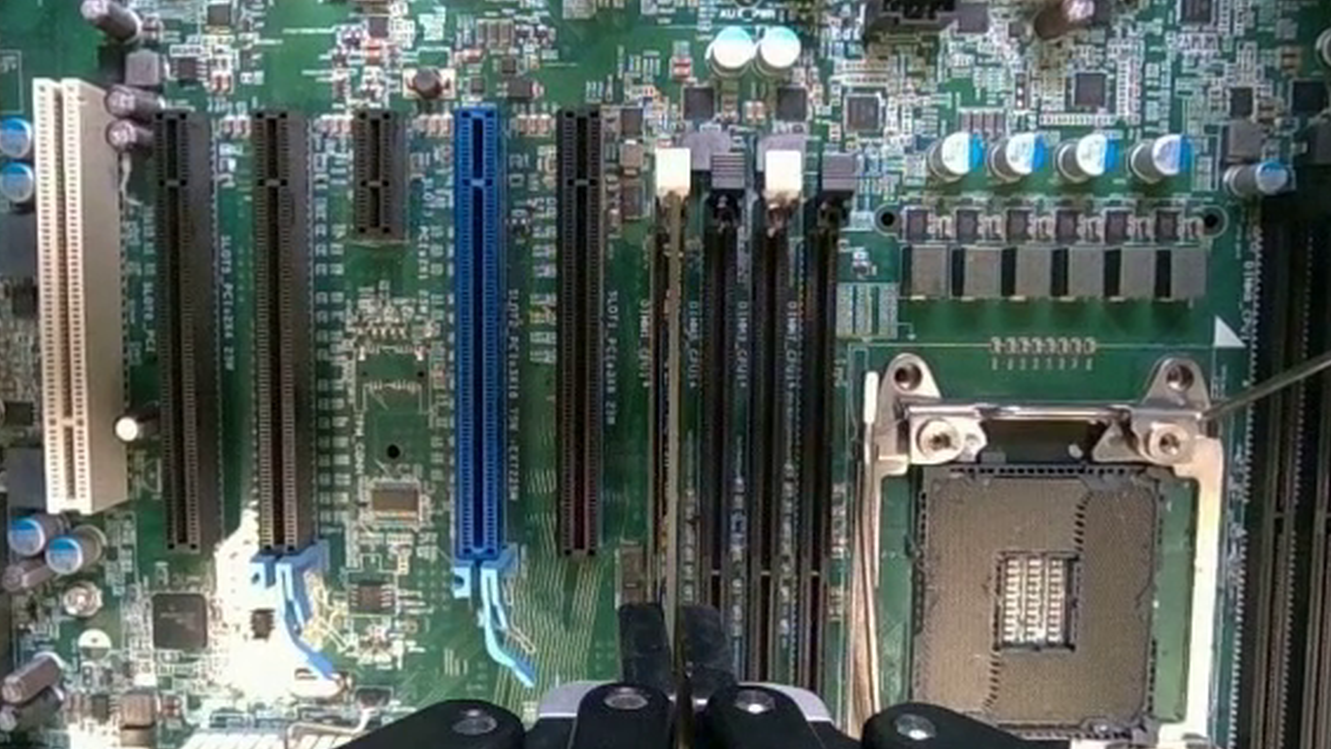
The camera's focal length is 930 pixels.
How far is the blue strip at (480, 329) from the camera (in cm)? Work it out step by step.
Actual size ≈ 9.0 cm
Opposite edges: (480, 104), (480, 564)
Apparent size = 564 − 104 = 460 px
Depth = focal length × actual size ÷ apparent size = 930 × 9.0 ÷ 460 = 18.2 cm
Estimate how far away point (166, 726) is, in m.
0.200
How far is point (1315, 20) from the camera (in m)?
0.184
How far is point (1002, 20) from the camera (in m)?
0.186
